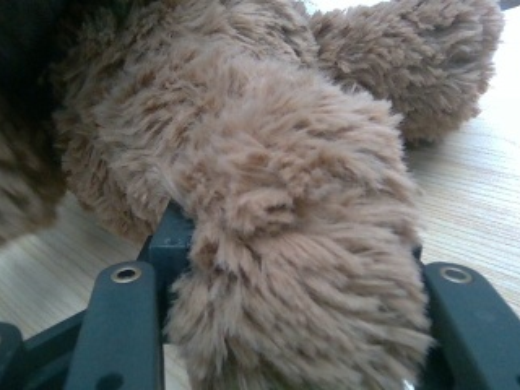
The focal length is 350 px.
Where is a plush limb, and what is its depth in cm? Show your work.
Pixel: (407, 47)
Edges: (325, 70), (493, 70)
Span in pixels = 493 − 325 = 168 px
True span ≈ 8.3 cm
Distance = focal length × true span / span in pixels = 350 × 8.3 / 168 = 17.3 cm
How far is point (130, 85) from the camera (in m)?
0.104
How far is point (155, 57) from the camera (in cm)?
10.5
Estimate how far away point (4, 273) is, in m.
0.205
